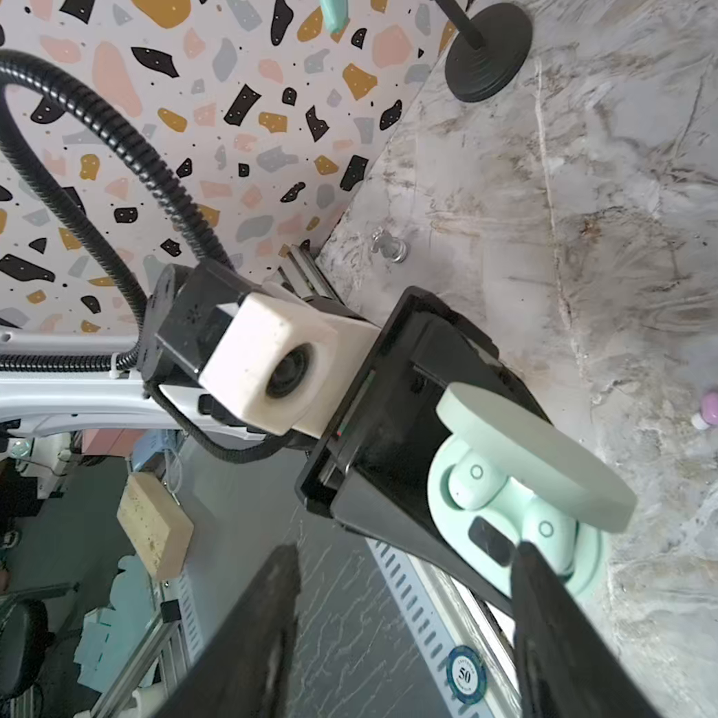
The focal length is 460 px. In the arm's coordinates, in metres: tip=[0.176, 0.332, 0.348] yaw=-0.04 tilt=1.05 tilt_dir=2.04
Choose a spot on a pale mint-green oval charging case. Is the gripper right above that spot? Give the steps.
Pale mint-green oval charging case: at (553, 470)
Where the gripper would land: (700, 525)
Offset right in the picture ≈ 0.018 m, after correcting for the viewing angle (in raw pixels, the point is left of the landing spot)
Offset up in the picture ≈ 0.020 m
Picture right, in the arm's axes = (cos(yaw), sin(yaw)) = (cos(-0.04), sin(-0.04)) = (0.999, -0.040)
Picture up, in the arm's axes = (-sin(yaw), cos(yaw)) = (0.040, 0.999)
Move = offset right × picture right + offset up × picture up = 0.018 × (0.999, -0.040) + 0.020 × (0.040, 0.999) = (0.019, 0.019) m
Target = tip + move = (0.176, 0.332) + (0.019, 0.019) = (0.195, 0.351) m
Length of the move = √(0.019² + 0.019²) = 0.027 m
Lined up (within 0.02 m)? 0.027 ≥ 0.02, so no
